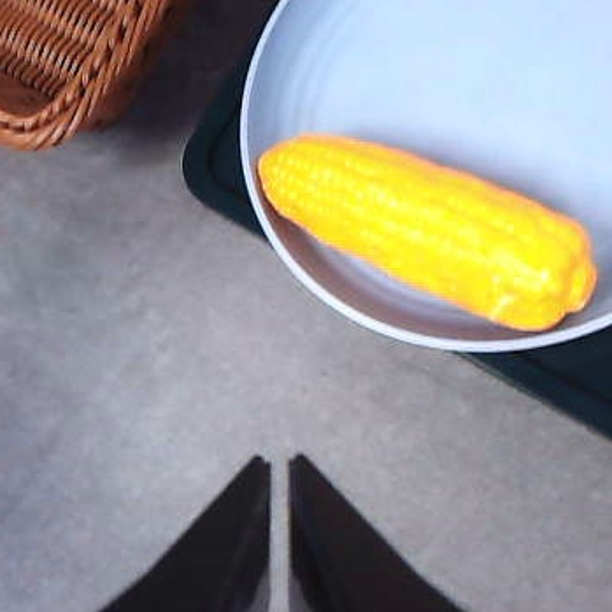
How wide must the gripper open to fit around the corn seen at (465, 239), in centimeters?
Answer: Roughly 4 cm.
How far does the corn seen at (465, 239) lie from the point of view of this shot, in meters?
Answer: Roughly 0.27 m.
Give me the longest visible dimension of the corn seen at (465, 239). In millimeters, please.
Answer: 135 mm, roughly.
